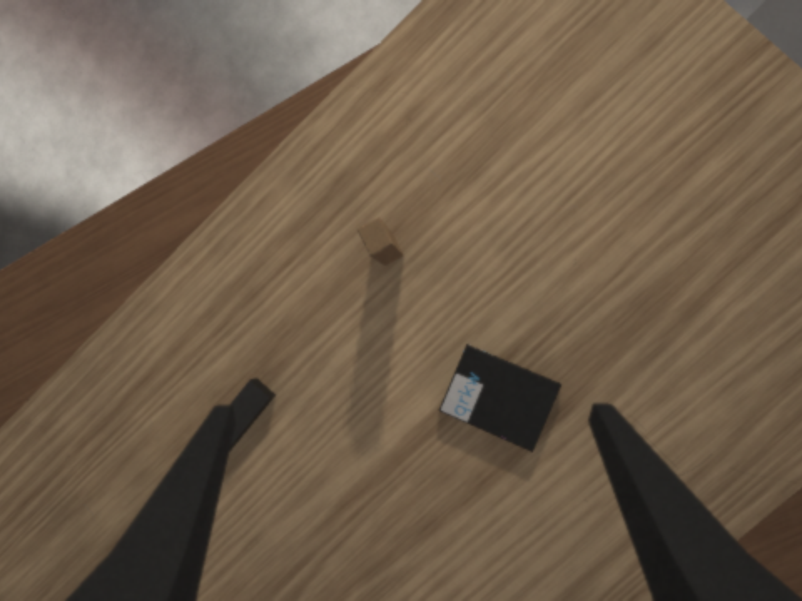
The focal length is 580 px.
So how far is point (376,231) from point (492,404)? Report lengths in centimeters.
11.4
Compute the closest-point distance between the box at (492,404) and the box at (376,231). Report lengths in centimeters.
6.0
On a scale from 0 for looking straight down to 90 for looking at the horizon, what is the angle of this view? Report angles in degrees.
6
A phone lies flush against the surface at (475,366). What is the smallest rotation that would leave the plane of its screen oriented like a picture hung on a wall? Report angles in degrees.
90
